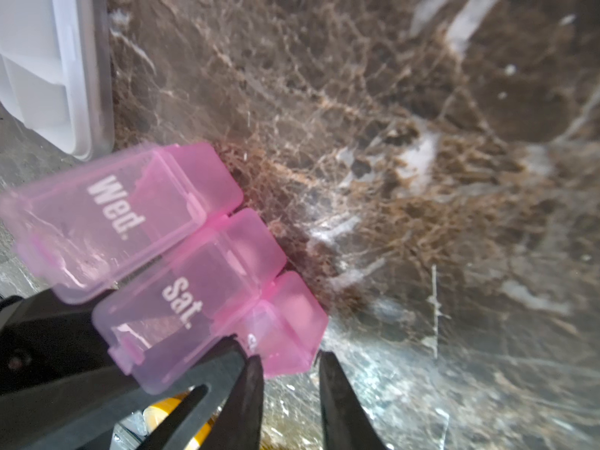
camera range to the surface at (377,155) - 7.4 cm
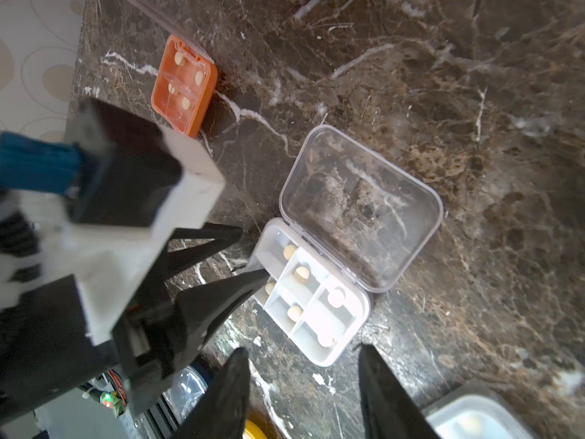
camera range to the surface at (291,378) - 21.6 cm
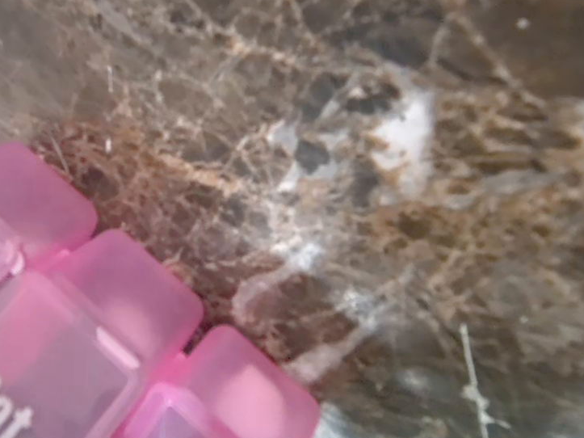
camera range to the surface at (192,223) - 10.4 cm
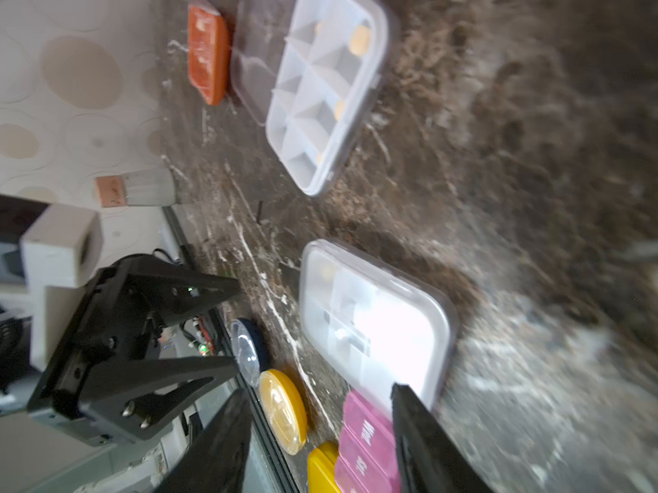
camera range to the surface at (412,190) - 13.4 cm
